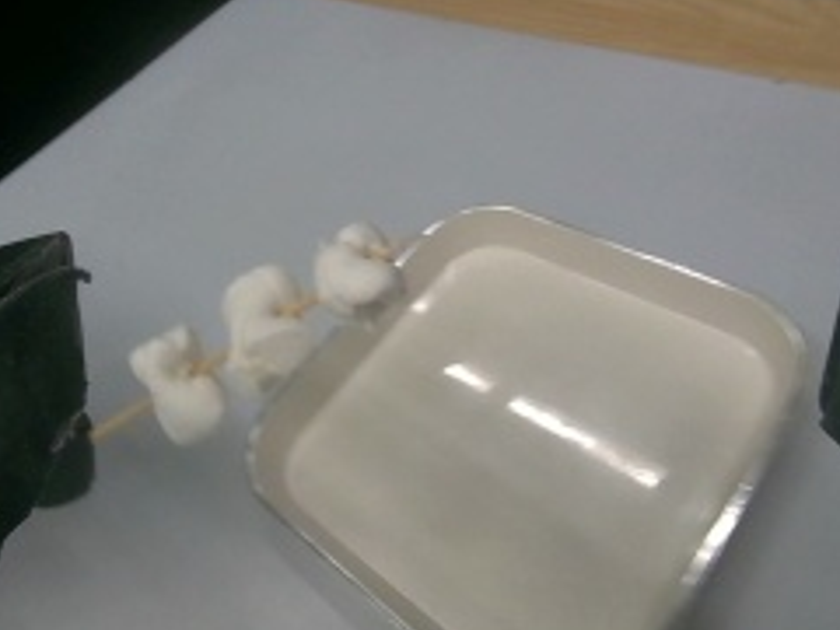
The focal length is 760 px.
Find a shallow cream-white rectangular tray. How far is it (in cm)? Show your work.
Pixel: (516, 439)
Edge pixels: (329, 338), (727, 537)
Size in the image = √((727 - 329)² + (537 - 338)²) = 445 px
Physical size ≈ 15.1 cm
Depth = focal length × physical size / size in the image = 760 × 15.1 / 445 = 25.8 cm
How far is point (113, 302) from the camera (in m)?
0.39
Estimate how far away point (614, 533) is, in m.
0.23
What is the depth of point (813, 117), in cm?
31.8
